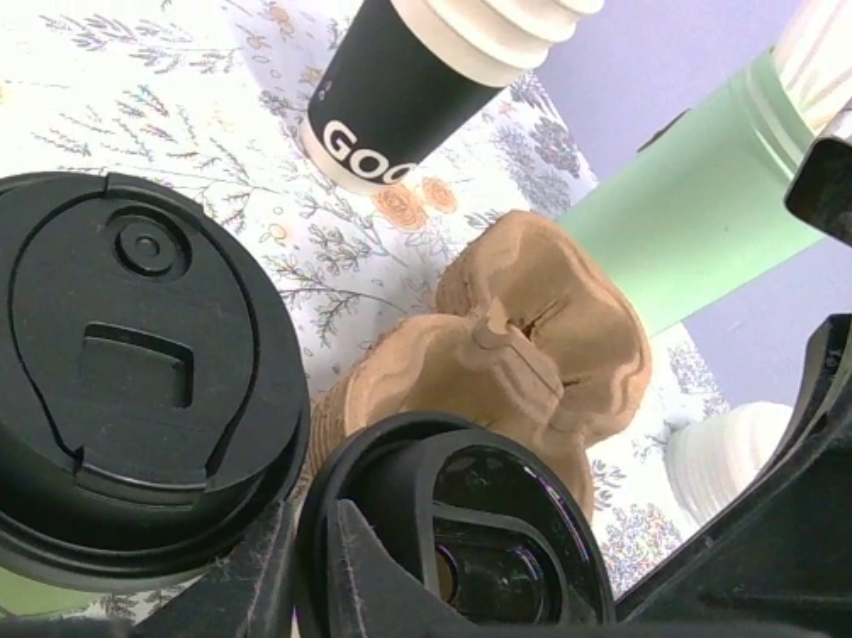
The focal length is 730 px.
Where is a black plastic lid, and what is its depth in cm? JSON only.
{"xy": [92, 391], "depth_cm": 12.7}
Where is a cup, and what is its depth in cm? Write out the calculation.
Pixel: (686, 228)
Endpoints: (661, 134), (767, 269)
Size in the image = sqrt((767 - 661)^2 + (269 - 134)^2) = 172 px
Real size: about 10.0 cm
Distance = focal length * real size / size in the image = 730 * 10.0 / 172 = 42.4 cm
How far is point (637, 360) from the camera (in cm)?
35.5
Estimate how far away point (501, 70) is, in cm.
32.5
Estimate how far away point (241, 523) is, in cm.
14.3
